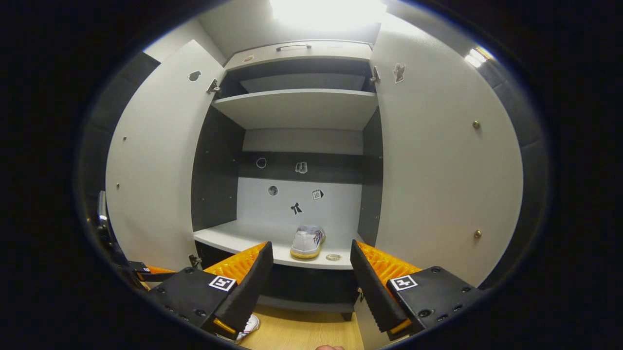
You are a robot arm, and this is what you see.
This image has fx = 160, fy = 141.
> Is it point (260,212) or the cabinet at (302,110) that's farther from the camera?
Point (260,212)
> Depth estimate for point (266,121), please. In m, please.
Approx. 0.521 metres
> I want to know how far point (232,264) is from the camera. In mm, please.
Approx. 91 millimetres
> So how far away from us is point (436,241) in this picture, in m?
Approx. 0.111 metres
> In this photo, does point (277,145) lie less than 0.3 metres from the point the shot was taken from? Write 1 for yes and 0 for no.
0
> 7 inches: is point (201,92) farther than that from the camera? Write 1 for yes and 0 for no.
1
